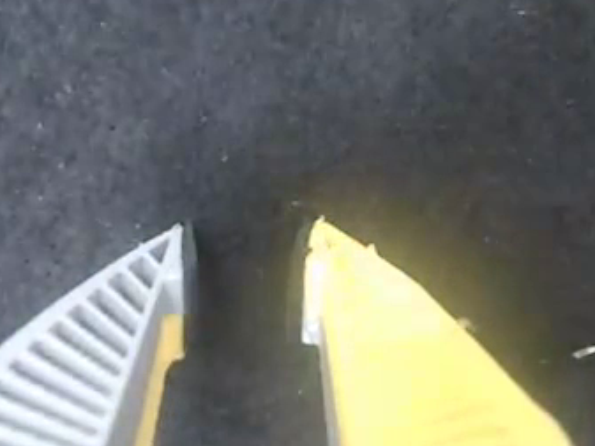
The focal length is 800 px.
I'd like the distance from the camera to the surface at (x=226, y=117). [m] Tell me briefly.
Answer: Its depth is about 0.114 m.
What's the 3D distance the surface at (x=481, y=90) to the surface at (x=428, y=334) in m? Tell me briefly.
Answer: My estimate is 0.038 m.
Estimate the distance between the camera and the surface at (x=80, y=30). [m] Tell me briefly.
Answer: Estimated at 0.108 m.
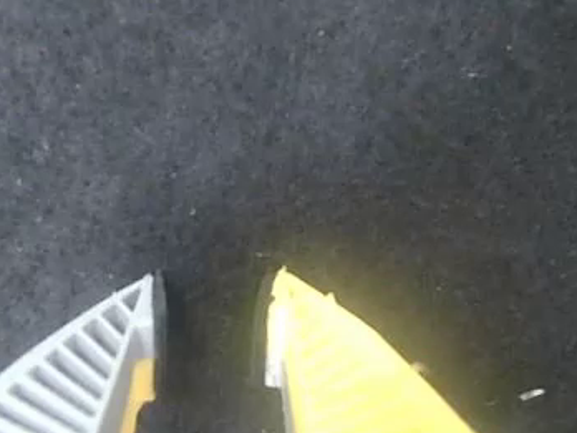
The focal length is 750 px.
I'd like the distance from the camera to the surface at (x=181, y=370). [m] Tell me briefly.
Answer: Its depth is about 0.122 m.
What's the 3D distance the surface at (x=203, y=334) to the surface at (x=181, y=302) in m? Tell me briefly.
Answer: My estimate is 0.006 m.
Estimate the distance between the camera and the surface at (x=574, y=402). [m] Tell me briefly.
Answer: Estimated at 0.133 m.
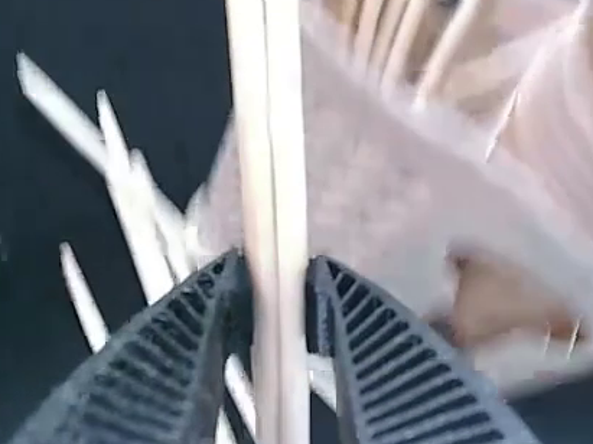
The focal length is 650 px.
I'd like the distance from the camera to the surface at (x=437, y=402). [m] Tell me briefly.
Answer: Its depth is about 0.091 m.
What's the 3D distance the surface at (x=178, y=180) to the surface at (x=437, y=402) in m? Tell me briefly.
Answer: My estimate is 0.216 m.
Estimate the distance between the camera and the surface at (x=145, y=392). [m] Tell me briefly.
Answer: Estimated at 0.093 m.
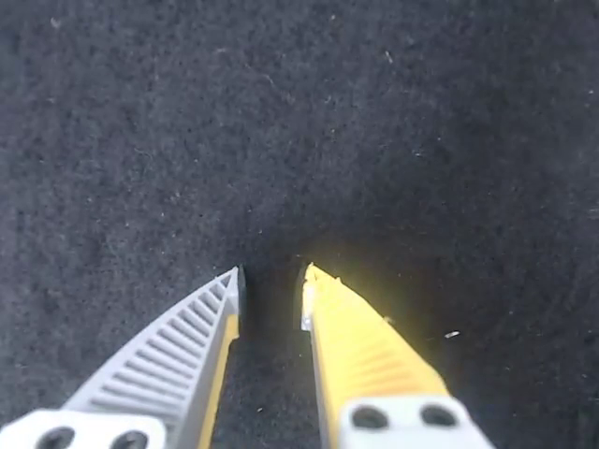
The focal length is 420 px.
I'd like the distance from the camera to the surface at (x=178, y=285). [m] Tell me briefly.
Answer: Its depth is about 0.118 m.
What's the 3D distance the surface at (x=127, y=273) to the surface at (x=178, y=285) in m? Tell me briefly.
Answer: My estimate is 0.014 m.
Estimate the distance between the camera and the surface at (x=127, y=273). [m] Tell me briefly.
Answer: Estimated at 0.116 m.
